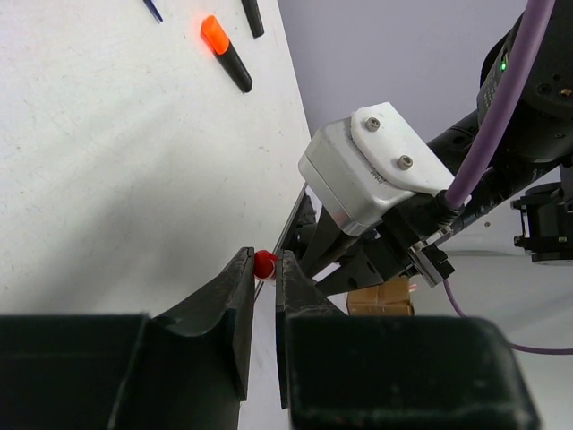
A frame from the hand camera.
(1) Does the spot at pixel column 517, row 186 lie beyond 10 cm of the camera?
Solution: yep
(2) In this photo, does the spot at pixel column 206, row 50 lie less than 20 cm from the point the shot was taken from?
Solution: nope
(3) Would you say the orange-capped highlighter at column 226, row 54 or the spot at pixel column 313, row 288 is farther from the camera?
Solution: the orange-capped highlighter at column 226, row 54
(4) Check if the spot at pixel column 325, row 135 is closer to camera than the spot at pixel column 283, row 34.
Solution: yep
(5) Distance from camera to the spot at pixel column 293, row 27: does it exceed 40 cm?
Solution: yep
